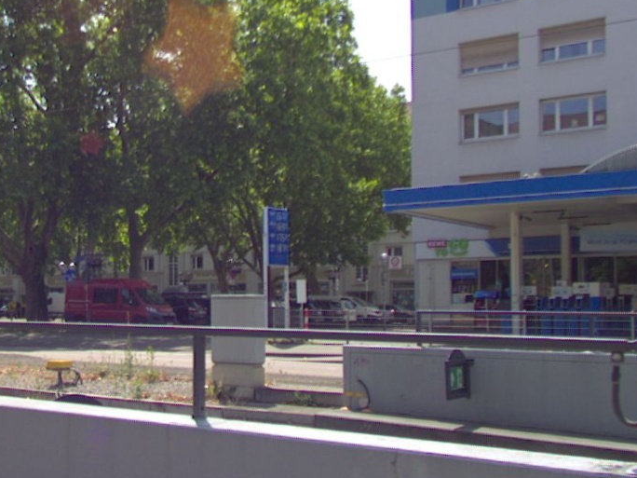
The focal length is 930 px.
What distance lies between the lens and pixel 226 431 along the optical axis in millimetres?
12646

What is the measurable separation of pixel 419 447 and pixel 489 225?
2696 centimetres

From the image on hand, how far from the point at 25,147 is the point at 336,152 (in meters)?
25.1

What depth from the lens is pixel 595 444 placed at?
35.6 feet

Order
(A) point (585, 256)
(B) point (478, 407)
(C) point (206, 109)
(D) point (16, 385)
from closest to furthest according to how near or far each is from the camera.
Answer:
1. (B) point (478, 407)
2. (D) point (16, 385)
3. (A) point (585, 256)
4. (C) point (206, 109)

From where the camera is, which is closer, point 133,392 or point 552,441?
point 552,441

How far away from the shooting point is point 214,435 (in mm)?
11844

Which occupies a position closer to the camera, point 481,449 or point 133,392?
point 481,449

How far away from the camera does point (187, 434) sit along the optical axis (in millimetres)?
11915

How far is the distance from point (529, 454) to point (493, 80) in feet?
108

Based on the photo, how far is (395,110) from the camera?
214ft

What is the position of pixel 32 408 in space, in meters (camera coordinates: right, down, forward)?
(-4.48, 2.62, 14.12)

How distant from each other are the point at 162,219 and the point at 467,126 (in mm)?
15008

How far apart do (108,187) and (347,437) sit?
32.3m

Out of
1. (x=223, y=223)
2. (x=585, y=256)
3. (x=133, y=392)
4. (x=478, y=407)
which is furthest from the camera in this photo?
(x=223, y=223)

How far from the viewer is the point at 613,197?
1144 inches

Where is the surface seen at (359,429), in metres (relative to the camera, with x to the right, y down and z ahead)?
(0.46, 2.26, 11.76)

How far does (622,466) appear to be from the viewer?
413 inches

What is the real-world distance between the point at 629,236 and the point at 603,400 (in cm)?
2946

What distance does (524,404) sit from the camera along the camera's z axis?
462 inches

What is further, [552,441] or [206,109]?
[206,109]

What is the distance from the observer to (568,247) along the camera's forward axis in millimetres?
39838

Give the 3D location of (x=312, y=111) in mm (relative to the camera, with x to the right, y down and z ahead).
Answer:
(-473, -6135, 47522)
